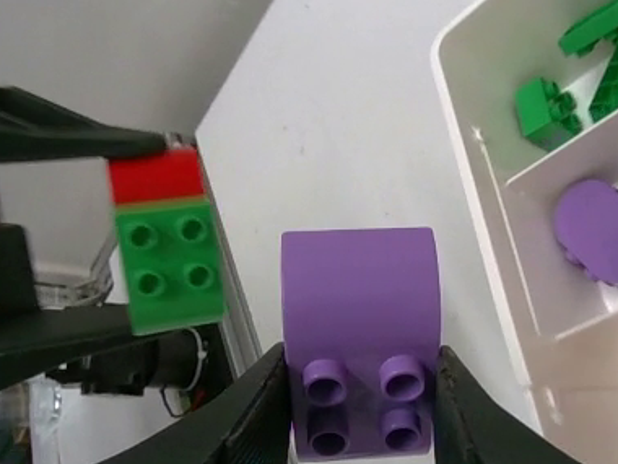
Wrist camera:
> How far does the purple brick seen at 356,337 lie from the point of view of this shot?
~128 mm
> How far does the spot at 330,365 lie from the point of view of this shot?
~129 mm
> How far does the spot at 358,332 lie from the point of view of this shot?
~128 mm
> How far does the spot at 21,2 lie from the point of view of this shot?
~716 mm
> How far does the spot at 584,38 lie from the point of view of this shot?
~314 mm
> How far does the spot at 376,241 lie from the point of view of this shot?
~133 mm
